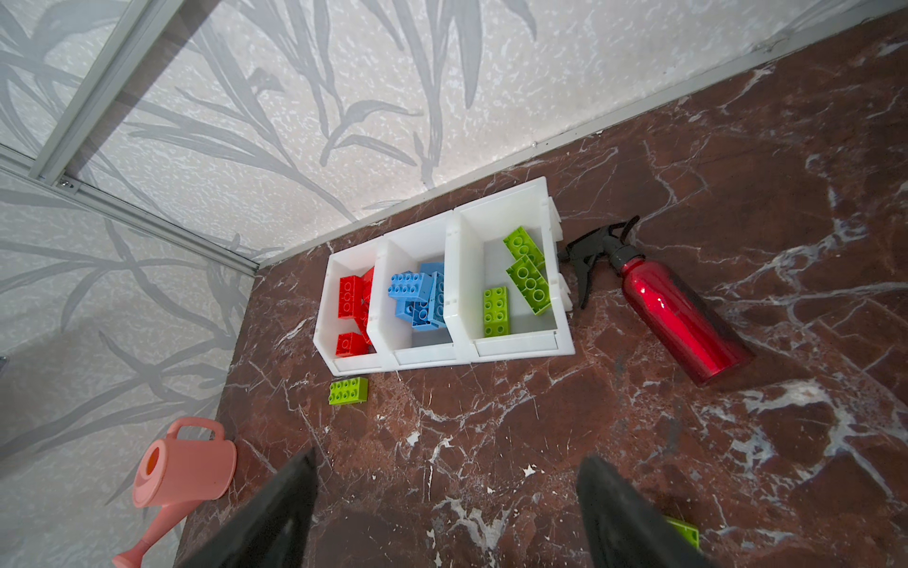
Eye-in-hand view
Seen from the camera, in which direction would pushing the green brick near (525, 275) sideways first bring it nearer to the lime green lego near (348, 391): right or left? left
If the lime green lego near (348, 391) should be pushed away from the green brick near (525, 275), do the fingers go on its right or left side in the camera image? right
If your eyes travel up the frame, which of the green brick near (525, 275) or the lime green lego near (348, 391) is the final one they meet? the green brick
